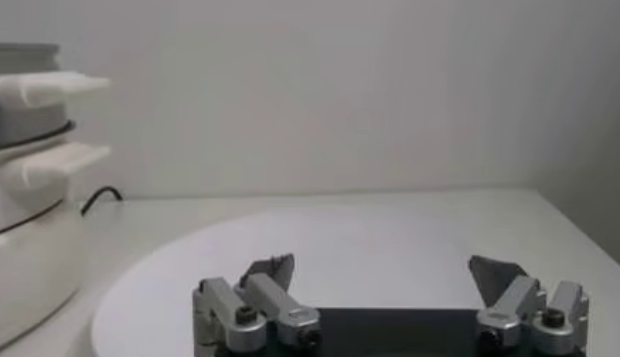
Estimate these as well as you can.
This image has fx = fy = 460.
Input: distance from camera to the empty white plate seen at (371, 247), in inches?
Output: 18.6
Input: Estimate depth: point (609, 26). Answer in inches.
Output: 22.1
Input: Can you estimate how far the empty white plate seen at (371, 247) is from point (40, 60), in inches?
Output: 12.9
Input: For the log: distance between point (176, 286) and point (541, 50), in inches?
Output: 20.6
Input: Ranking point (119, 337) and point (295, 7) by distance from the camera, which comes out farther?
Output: point (295, 7)
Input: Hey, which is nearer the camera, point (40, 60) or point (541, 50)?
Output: point (40, 60)
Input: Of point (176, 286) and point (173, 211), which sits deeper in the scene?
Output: point (173, 211)
